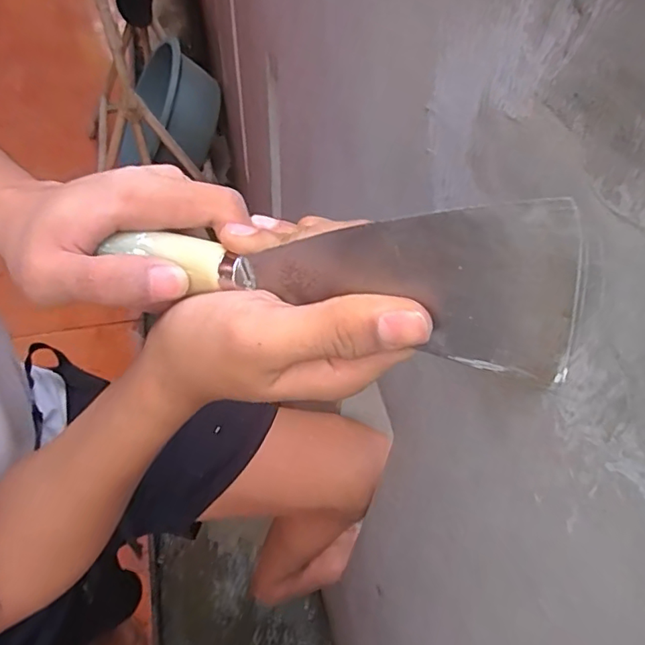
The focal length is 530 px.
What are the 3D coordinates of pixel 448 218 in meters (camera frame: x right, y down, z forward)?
(0.037, -0.031, 0.158)

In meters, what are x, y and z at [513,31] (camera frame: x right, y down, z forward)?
(0.062, -0.094, 0.173)

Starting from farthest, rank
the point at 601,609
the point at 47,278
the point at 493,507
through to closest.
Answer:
the point at 493,507
the point at 47,278
the point at 601,609

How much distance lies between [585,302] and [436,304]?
0.045m

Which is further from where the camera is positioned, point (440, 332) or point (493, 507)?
point (493, 507)

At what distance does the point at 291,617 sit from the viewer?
1.313 metres

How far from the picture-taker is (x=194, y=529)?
0.653 m

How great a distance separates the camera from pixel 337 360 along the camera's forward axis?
19.8cm

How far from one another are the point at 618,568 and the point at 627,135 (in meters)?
0.129

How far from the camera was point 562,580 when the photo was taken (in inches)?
8.03

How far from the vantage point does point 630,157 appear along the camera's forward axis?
0.134 metres

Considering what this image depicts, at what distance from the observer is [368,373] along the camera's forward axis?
201 millimetres

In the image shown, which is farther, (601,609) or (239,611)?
(239,611)

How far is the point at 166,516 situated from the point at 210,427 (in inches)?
4.48

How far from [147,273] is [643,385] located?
169 millimetres

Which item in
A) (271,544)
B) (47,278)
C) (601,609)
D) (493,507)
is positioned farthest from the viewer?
(271,544)

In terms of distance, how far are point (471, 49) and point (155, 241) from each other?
14.4cm

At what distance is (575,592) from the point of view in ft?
0.642

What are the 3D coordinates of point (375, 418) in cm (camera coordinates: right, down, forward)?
(5.9, 10.6, 59.1)

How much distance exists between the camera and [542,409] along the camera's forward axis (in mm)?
192

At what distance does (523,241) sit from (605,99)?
0.041 meters

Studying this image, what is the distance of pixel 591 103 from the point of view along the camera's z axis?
145 mm
